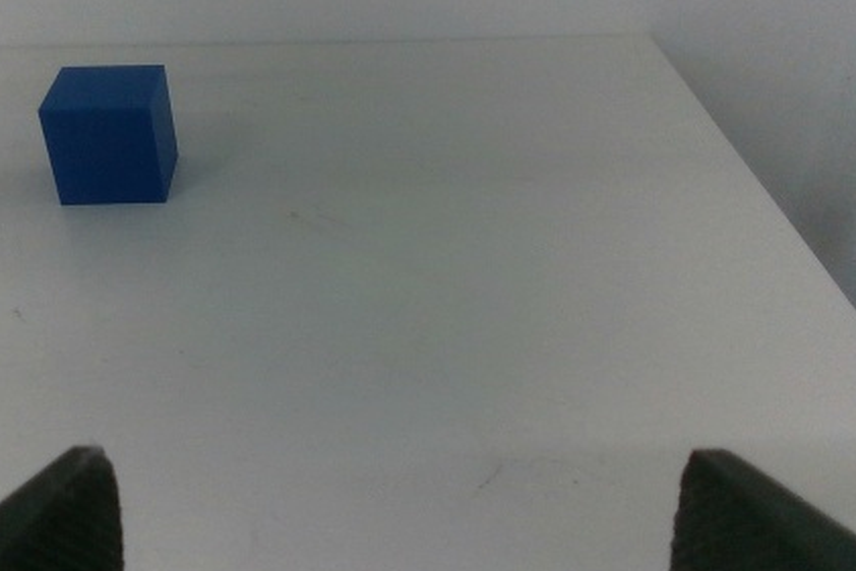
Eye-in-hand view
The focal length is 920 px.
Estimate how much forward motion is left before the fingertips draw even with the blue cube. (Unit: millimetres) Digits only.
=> 323
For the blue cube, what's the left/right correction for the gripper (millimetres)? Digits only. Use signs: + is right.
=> -122
